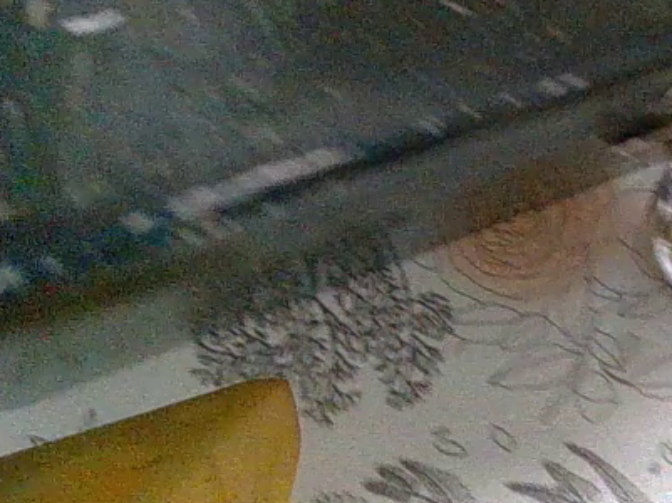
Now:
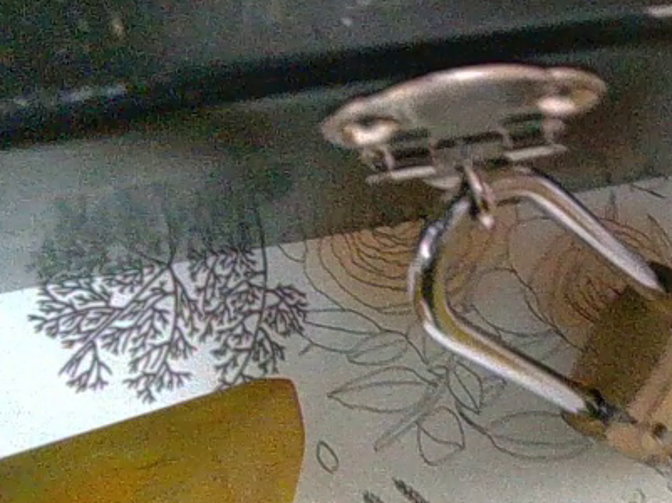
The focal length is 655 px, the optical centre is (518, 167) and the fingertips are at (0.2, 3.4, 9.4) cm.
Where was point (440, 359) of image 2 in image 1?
[579, 329]
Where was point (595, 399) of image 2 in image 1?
out of view
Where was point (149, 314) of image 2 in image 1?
[308, 346]
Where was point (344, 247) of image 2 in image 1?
[471, 248]
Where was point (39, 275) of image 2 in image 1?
[191, 331]
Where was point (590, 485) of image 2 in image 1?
out of view
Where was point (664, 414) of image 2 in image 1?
out of view
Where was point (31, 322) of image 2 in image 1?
[194, 376]
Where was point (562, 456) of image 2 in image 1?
out of view
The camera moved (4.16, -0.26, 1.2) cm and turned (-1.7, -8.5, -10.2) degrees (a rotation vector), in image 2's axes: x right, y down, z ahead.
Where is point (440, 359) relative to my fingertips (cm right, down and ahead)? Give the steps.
In image 1: (579, 329)
Lens distortion: small
With the camera's turn undone = (579, 329) rotated by (1.7, 8.5, 10.2) degrees = (649, 329)
Shift in x = 649 - 440 = 209 px
Pixels from centre = 649 - 518 = 131 px
Depth = (focal length × move right - pixels from centre × move ahead) / shift = (655 × 4.16 - 131 × 1.2) / 209 = (2724.8 - 157.2) / 209 = 2567.6 / 209 = 12.3 cm
Right of the camera = (x - centre x) × depth / focal length = (440 - 518) × 12.3 / 655 = -1.5 cm
Down from the camera = (y - centre y) × depth / focal length = (359 - 167) × 12.3 / 655 = 3.6 cm
Offset = (right, down, depth) - fingertips = (-1.5, 3.6, 12.3) - (0.2, 3.4, 9.4) = (-1.7, 0.2, 2.9) cm
Would closing now pinch that exact spot? no
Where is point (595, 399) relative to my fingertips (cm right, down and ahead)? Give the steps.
In image 1: out of view, so can't triangulate
Depth by eye ≈ 11.0 cm
Right of the camera = (x - centre x) × depth / focal length = (595 - 518) × 11.0 / 655 = 1.3 cm
Down from the camera = (y - centre y) × depth / focal length = (399 - 167) × 11.0 / 655 = 3.9 cm
Offset = (right, down, depth) - fingertips = (1.3, 3.9, 11.0) - (0.2, 3.4, 9.4) = (1.1, 0.5, 1.6) cm
Would closing now pinch that exact spot? maybe
